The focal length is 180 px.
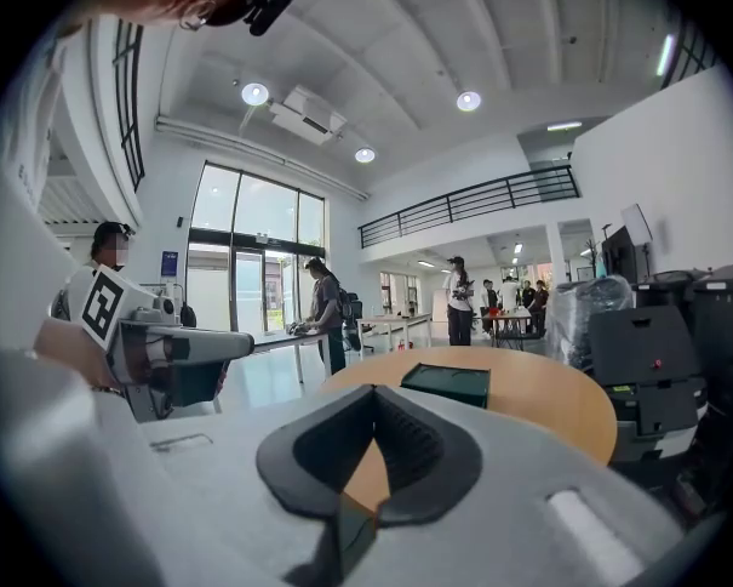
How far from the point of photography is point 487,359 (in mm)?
748

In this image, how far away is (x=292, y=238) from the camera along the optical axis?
180.67 inches

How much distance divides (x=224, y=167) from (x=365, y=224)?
14.122 feet

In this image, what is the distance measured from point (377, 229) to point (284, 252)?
2904 mm

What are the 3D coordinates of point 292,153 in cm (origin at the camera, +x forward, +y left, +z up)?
(396.7, 199.3, 369.1)

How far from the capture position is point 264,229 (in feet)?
13.256

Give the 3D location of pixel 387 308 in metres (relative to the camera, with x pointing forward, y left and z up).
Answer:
(6.648, -0.755, -0.560)

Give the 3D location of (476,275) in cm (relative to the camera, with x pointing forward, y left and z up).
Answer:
(702.0, -469.8, 74.6)

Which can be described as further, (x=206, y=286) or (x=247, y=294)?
(x=247, y=294)

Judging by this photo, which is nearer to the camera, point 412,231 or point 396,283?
point 412,231

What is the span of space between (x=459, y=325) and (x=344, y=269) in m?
3.711

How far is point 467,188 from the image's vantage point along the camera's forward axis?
149.77 inches

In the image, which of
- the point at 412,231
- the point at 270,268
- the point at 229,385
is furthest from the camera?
the point at 412,231

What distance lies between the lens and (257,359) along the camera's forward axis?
10.901ft

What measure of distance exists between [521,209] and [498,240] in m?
1.204

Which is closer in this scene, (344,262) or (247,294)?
(247,294)

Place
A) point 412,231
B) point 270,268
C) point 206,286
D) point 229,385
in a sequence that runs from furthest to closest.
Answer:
point 412,231 > point 270,268 > point 206,286 > point 229,385

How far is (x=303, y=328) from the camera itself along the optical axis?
179.0 cm

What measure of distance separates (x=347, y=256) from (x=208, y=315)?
12.959 ft

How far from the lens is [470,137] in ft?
11.832

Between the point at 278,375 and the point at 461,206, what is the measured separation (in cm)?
528.3

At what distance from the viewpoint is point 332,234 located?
17.177ft

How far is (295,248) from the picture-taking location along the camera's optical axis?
459.6 centimetres
